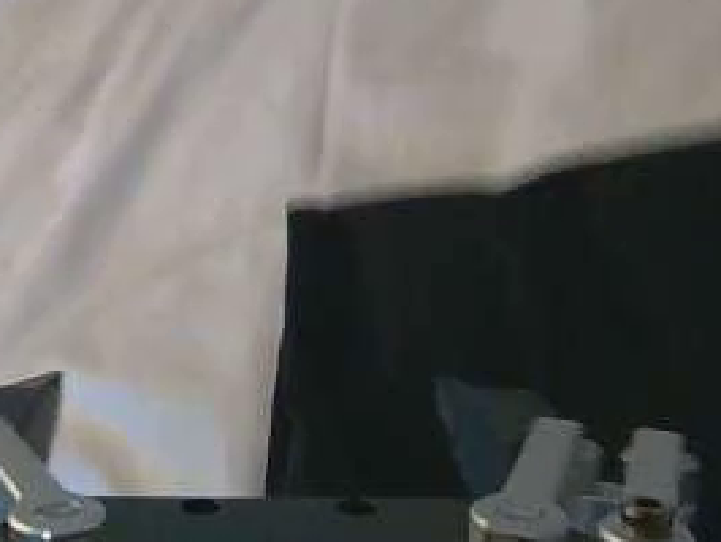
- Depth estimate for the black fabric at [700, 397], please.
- 28.2 centimetres
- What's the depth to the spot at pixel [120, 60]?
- 67.5 centimetres
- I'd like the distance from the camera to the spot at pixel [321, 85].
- 48.9 centimetres
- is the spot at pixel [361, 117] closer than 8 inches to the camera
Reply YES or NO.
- NO
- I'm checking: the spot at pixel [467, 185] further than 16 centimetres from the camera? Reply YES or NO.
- YES
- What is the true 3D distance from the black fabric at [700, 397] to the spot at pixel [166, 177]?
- 30.2 centimetres
